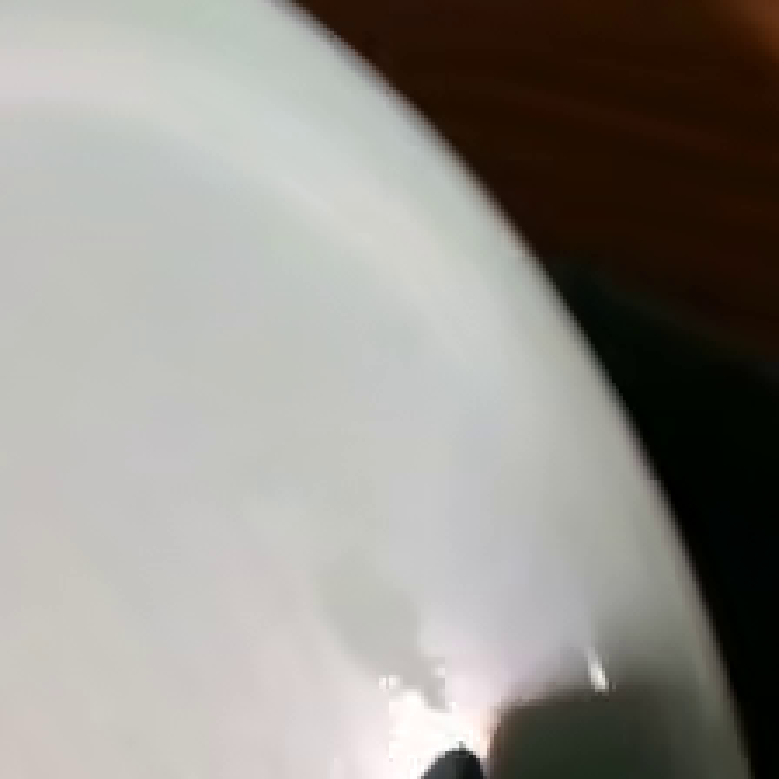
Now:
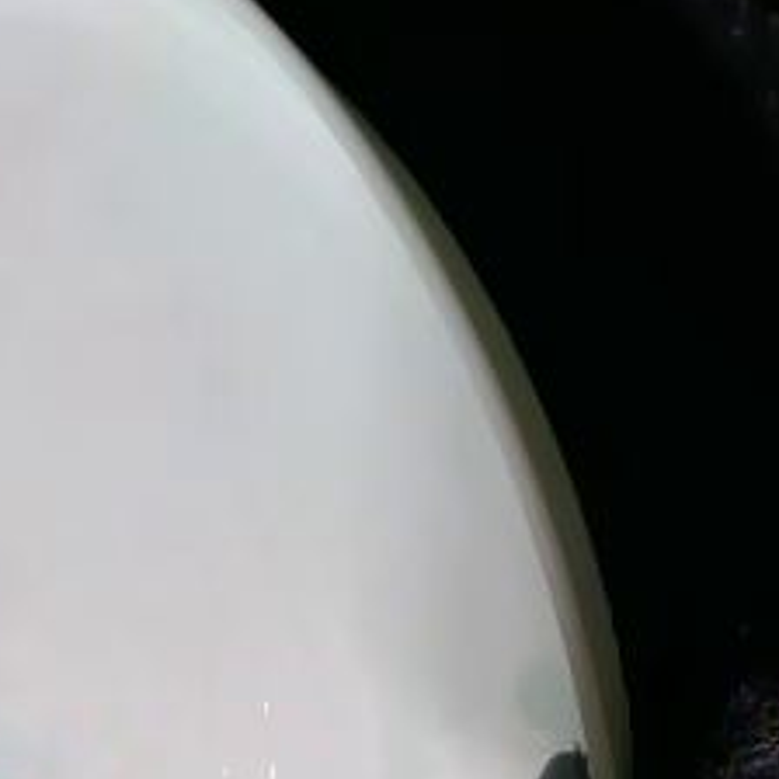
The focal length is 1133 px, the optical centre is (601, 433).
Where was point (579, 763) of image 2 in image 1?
on the gripper
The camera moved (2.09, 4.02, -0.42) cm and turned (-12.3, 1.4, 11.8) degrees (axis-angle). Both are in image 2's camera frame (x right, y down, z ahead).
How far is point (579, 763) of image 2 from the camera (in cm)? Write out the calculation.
Same point in image 1: it moves with the camera, so can't triangulate
Depth ≈ 8.9 cm
